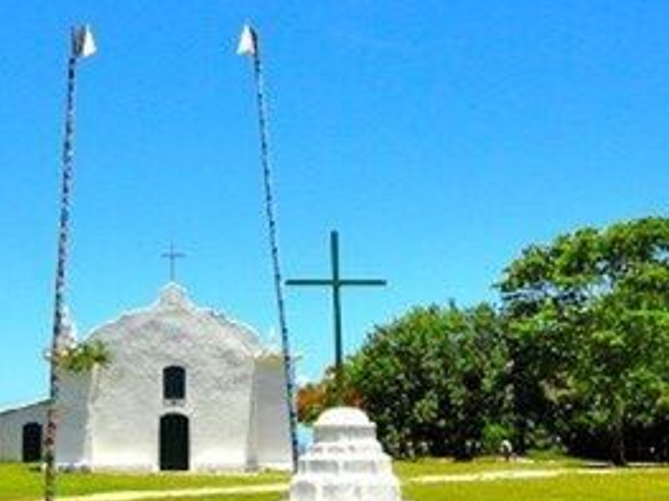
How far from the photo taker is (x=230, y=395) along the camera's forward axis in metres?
52.8

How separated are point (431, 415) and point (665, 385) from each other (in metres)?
23.0

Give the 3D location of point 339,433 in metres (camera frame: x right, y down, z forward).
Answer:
(0.07, 3.09, 20.92)

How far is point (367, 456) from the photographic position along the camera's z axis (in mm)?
20644

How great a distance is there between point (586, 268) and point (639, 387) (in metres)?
9.52

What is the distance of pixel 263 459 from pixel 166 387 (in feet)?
16.8

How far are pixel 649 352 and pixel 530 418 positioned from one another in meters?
18.5

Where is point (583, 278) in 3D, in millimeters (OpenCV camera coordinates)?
(11367, 1282, 58462)

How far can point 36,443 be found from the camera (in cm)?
6374

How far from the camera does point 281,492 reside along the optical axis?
117ft

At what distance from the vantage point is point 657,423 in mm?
62169

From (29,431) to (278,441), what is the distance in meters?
18.1

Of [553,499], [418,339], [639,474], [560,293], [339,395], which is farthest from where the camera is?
[418,339]

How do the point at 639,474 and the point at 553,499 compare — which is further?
the point at 639,474

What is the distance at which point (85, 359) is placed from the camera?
167 ft

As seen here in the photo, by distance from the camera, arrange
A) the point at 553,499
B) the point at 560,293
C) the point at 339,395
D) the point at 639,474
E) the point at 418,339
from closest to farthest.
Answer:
1. the point at 339,395
2. the point at 553,499
3. the point at 639,474
4. the point at 560,293
5. the point at 418,339

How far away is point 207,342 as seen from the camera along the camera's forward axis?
53068mm

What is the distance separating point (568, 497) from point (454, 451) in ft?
128

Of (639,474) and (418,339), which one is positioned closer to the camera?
(639,474)

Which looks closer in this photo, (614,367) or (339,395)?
(339,395)

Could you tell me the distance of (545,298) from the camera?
60799mm

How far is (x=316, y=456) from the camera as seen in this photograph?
20.7 metres

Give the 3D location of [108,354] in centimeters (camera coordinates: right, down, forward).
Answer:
(-964, 446, 5185)
